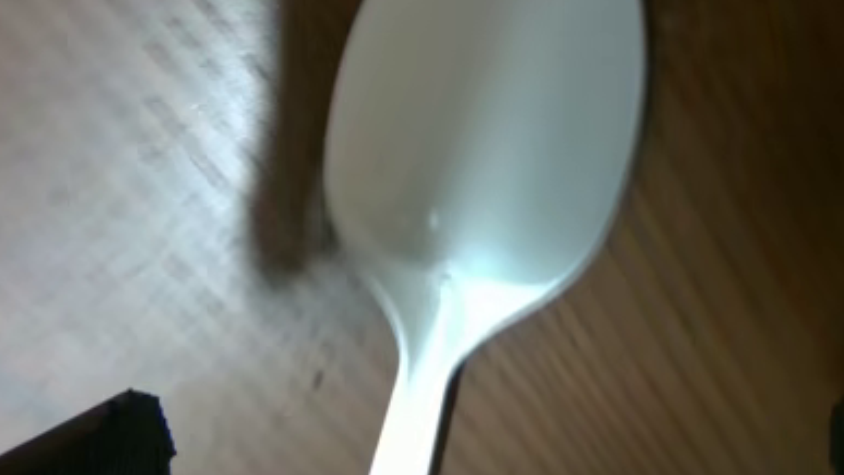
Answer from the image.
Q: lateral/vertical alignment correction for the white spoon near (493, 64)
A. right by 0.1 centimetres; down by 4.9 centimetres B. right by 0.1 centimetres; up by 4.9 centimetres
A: B
